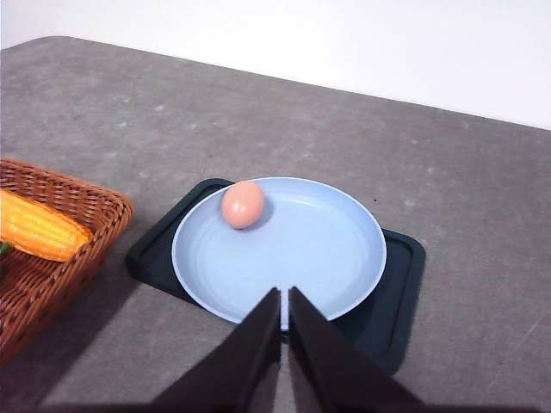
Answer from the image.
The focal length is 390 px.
**Question:** is the egg at pixel (243, 203) thinner than 2.5 cm across
Write 1 for yes and 0 for no.
**Answer:** 0

**Question:** In the actual world, the egg at pixel (243, 203) is how far from the plate at pixel (328, 258)? In centimetres, please. Just the number.
**Answer:** 10

